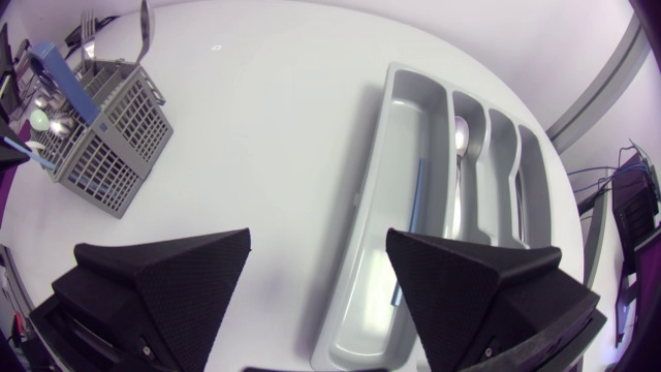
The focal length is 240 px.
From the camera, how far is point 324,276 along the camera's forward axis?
0.691ft

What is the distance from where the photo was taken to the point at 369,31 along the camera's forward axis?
424 mm

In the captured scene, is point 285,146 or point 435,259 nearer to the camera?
point 435,259

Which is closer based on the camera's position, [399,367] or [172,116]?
[399,367]

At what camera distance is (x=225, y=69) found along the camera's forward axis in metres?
0.335

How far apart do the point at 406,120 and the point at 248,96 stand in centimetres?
22.5

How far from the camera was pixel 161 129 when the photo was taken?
9.59 inches

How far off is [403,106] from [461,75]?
0.680 feet

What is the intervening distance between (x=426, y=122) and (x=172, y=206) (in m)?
0.347

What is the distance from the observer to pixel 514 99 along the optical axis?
0.388m

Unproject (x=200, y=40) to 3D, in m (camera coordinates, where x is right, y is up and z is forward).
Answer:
(-0.247, 0.275, 0.381)

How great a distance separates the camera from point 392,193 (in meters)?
0.254

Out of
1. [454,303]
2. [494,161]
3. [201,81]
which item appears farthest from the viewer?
[201,81]

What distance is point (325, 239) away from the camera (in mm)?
228

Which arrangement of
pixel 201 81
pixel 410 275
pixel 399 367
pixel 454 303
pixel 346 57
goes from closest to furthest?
pixel 454 303
pixel 410 275
pixel 399 367
pixel 201 81
pixel 346 57

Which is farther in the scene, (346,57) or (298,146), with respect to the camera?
(346,57)

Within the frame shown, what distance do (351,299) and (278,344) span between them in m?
0.084

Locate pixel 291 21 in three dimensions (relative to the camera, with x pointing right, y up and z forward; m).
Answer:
(-0.062, 0.327, 0.423)

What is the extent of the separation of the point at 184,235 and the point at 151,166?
103 mm

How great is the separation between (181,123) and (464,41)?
667 millimetres

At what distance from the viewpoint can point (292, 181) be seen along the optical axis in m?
0.254

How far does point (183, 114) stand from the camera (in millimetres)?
288

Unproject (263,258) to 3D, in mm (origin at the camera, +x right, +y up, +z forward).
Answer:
(-56, -83, 214)
